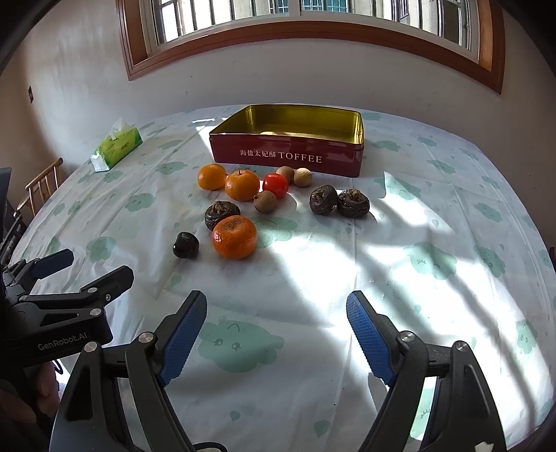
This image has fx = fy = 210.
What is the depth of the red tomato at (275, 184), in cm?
25.0
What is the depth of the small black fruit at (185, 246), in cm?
20.2
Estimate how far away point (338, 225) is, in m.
0.221
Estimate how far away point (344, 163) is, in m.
0.267
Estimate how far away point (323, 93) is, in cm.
58.5
